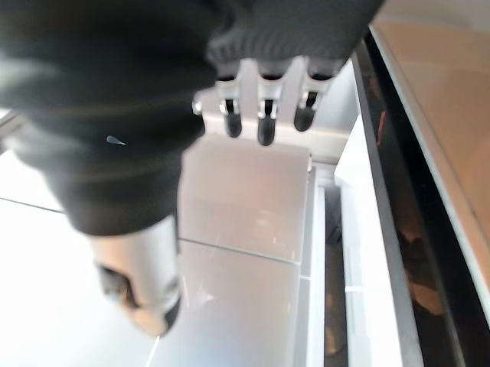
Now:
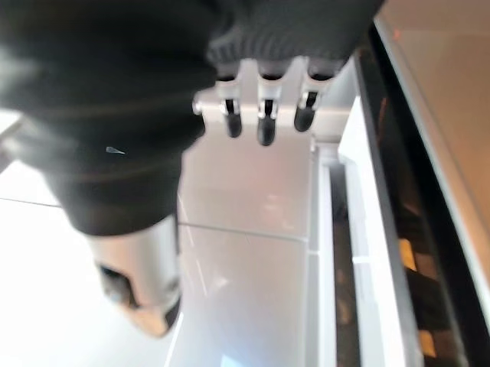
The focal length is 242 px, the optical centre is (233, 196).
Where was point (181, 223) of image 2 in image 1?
hidden
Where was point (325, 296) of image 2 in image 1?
[314, 323]
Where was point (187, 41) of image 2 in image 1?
on the gripper
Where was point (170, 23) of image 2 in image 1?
on the gripper
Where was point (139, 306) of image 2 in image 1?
on the gripper
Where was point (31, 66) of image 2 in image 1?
on the gripper
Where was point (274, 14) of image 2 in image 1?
on the gripper
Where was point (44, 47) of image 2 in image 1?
on the gripper
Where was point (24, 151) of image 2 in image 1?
on the gripper
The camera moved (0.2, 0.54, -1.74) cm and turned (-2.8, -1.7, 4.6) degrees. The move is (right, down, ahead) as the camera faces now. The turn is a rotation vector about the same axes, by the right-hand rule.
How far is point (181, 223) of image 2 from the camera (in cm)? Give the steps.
In image 1: hidden, so can't triangulate
Depth ≈ 59.4 cm
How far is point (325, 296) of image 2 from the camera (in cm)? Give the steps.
In image 1: (314, 323)
Lens distortion: small
Corrected for the turn = (314, 323) rotated by (2.8, 1.7, -4.6) degrees = (329, 303)
Parallax in y = 303 - 296 = 7 px, too small to triangulate
Depth ≈ 49.1 cm
